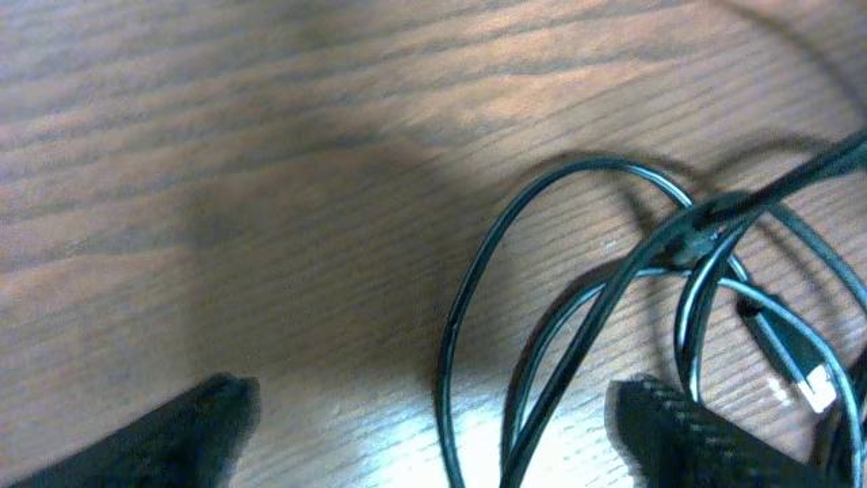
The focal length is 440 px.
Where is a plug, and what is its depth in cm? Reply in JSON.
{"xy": [790, 353], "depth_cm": 15.1}
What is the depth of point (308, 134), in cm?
15.0
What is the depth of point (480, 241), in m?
0.151
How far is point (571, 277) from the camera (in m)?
0.153
